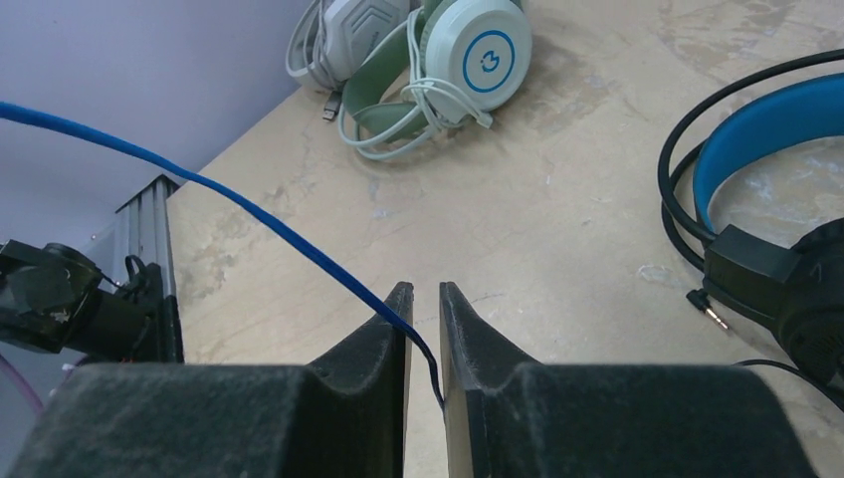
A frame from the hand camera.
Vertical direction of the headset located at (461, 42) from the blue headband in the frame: up
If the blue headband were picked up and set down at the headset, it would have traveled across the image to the left.
